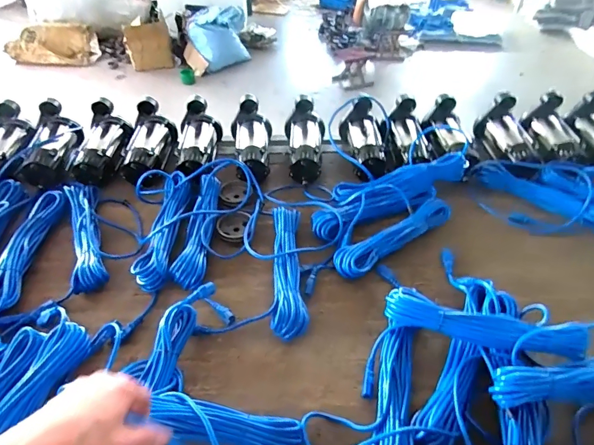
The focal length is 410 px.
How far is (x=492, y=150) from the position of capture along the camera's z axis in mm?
1291

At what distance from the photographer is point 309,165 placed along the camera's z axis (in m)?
1.106

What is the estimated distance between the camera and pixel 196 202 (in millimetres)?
1001

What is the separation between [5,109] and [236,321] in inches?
38.73

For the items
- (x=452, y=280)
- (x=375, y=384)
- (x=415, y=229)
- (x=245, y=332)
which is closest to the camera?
(x=375, y=384)

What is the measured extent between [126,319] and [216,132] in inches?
25.50

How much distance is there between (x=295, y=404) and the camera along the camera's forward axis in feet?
2.252

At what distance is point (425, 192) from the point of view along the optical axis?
1058 mm

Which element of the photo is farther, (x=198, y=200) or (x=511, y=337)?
(x=198, y=200)

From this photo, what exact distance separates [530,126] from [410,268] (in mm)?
729

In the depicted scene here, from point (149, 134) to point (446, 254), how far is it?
88.9cm

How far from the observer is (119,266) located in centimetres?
90.6

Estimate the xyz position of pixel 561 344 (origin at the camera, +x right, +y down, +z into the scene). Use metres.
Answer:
(0.450, 0.207, 0.691)

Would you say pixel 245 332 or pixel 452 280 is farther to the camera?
pixel 452 280

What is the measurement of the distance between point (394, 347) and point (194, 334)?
1.235 ft

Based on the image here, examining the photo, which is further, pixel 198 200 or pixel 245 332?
pixel 198 200

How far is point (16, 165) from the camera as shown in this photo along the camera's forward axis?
1087 mm

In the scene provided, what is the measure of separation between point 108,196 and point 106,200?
21 millimetres

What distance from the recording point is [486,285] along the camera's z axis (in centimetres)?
81.0

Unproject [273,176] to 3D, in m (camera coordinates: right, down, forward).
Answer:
(-0.070, -0.135, 1.206)

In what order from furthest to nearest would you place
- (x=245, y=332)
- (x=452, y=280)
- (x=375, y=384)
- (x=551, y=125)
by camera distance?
(x=551, y=125)
(x=452, y=280)
(x=245, y=332)
(x=375, y=384)

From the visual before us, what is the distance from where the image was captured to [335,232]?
3.152 feet

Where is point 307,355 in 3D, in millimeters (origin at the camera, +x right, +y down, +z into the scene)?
(21, 251, 767)
